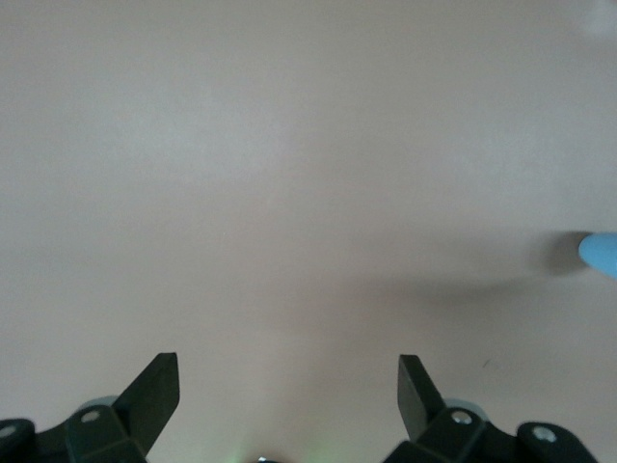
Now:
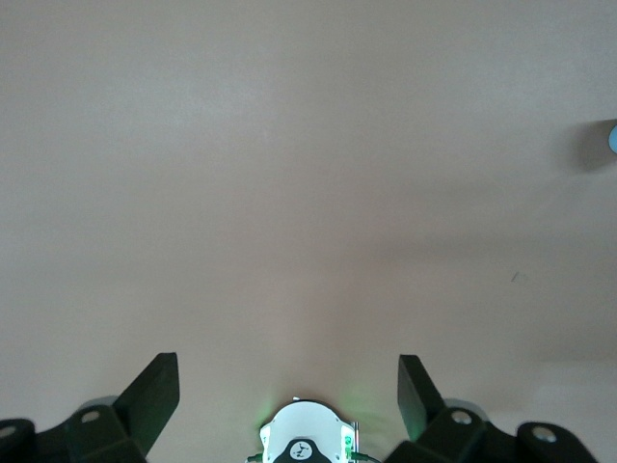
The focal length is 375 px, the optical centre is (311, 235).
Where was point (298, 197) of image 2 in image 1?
[291, 263]
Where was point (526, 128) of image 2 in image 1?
[506, 229]
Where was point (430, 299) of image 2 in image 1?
hidden
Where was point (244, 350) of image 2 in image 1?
[217, 404]
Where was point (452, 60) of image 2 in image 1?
[445, 160]
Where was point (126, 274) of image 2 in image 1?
[114, 314]
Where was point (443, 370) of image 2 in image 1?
hidden
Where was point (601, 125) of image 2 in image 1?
[572, 236]
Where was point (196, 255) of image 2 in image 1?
[185, 305]
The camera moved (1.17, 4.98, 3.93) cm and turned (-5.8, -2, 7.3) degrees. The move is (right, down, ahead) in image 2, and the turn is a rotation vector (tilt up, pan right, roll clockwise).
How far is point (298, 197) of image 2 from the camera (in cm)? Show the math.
In image 1: (291, 263)
Lens distortion: small
With the camera's turn undone = (291, 263) rotated by (5.8, 2, -7.3) degrees = (305, 227)
Disparity in y = 227 − 197 = 30 px
Pixels from centre = 227 − 235 = -8 px
Depth = (focal length × move down − pixels from centre × move ahead) / disparity = (375 × 4.98 − (-8) × 3.93) / 30 = (1867.5 − (-31.44)) / 30 = 1898.94 / 30 = 63.3 cm
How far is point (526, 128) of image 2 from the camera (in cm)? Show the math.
In image 1: (506, 229)
Lens distortion: small
With the camera's turn undone = (506, 229) rotated by (5.8, 2, -7.3) degrees = (520, 164)
Disparity in y = 164 − 128 = 36 px
Pixels from centre = 164 − 235 = -71 px
Depth = (focal length × move down − pixels from centre × move ahead) / disparity = (375 × 4.98 − (-71) × 3.93) / 36 = (1867.5 − (-279.03)) / 36 = 2146.53 / 36 = 59.6 cm
